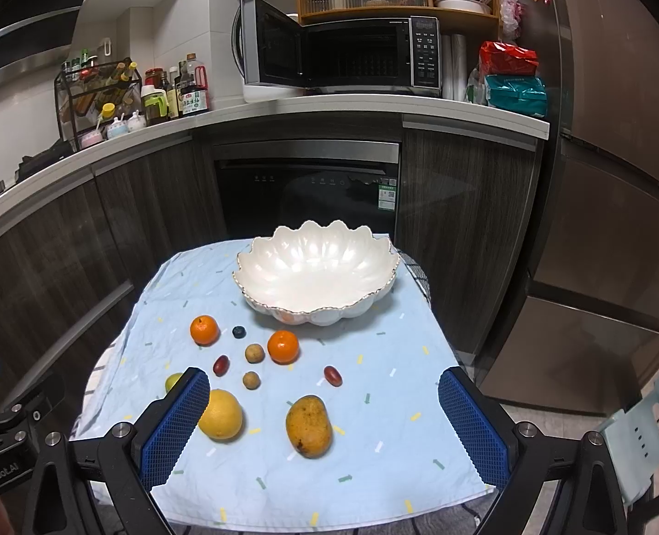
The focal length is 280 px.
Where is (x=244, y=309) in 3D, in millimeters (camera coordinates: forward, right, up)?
(475, -147, -72)

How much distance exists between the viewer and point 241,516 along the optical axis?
195 millimetres

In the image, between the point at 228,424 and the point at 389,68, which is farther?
the point at 389,68

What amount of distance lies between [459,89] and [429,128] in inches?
19.03

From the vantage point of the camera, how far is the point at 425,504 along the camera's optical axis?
0.199 metres

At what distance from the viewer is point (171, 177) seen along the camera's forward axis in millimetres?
736

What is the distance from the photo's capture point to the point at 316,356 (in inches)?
15.19

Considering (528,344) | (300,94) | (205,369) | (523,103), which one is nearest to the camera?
(205,369)

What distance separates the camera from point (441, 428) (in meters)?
0.273

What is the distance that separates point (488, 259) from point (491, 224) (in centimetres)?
9.7

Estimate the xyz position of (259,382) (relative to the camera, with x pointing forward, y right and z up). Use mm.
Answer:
(340, -91, -149)

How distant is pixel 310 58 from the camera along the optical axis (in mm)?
742

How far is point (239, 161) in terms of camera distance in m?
0.793

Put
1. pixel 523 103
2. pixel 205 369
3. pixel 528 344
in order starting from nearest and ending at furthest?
1. pixel 205 369
2. pixel 523 103
3. pixel 528 344

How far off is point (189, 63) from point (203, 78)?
0.293 ft

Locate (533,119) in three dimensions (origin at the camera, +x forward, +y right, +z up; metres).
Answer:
(0.411, 0.416, 0.311)

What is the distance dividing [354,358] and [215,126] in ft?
2.564

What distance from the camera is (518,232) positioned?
57.9 cm

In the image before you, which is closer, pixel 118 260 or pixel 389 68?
pixel 118 260

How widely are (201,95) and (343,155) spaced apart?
57.3 cm

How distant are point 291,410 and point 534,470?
28.3 centimetres

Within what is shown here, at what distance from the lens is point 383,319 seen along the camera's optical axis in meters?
0.439

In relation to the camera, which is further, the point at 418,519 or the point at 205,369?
the point at 205,369
